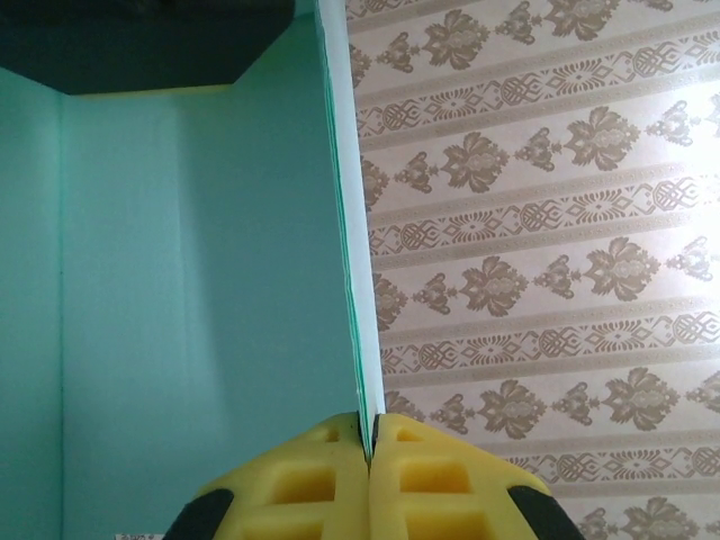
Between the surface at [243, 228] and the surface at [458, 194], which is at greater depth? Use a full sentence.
Of the surface at [243, 228] and the surface at [458, 194], the more distant from the viewpoint is the surface at [458, 194].
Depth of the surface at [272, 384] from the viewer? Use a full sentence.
From the lens, the surface at [272, 384] is about 16.6 centimeters away.
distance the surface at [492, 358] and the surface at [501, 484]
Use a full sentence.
Measured point to point, the surface at [492, 358] and the surface at [501, 484] are 45.9 centimeters apart.
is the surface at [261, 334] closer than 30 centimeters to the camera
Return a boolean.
true
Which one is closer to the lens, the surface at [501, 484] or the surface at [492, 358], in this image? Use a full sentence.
Checking the surface at [501, 484] against the surface at [492, 358], the one with less depth is the surface at [501, 484].
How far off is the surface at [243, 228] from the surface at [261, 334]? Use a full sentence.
As the crow flies, the surface at [261, 334] to the surface at [243, 228] is 4.2 centimeters.
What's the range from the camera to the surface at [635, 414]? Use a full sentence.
Seen from the camera, the surface at [635, 414] lies at a depth of 47.0 centimeters.
